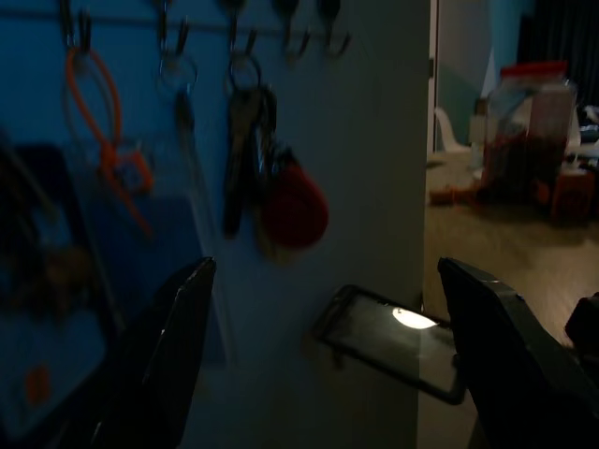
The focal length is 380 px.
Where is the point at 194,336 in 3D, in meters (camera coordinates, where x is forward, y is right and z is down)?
(0.088, -0.025, 0.026)

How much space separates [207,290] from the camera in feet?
0.325

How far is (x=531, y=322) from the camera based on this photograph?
7.2 cm

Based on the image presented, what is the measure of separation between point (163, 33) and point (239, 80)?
0.045 meters

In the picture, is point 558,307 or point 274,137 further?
point 558,307

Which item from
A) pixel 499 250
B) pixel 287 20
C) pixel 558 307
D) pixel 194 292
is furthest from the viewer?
pixel 499 250

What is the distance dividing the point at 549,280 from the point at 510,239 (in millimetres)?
136

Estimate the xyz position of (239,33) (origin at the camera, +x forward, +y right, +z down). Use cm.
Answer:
(17.4, -2.9, -9.0)

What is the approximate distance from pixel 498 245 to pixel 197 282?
560 mm

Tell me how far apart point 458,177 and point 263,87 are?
79.1cm

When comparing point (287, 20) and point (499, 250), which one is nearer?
point (287, 20)

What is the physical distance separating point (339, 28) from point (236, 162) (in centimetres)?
12.6

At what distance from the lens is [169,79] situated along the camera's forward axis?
5.81 inches

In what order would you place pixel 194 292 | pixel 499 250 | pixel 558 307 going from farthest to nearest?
1. pixel 499 250
2. pixel 558 307
3. pixel 194 292

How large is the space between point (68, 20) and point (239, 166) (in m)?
0.090

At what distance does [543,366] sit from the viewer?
6.4 centimetres

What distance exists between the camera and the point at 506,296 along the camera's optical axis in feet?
0.259

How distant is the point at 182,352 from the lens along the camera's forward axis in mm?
79

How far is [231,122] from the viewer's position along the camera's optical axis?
0.181 m

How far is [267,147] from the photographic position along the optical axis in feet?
0.631

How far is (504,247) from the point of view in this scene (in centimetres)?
54.3

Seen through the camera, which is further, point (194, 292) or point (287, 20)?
point (287, 20)

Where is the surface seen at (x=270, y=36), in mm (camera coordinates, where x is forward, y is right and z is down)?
(192, -15, -98)
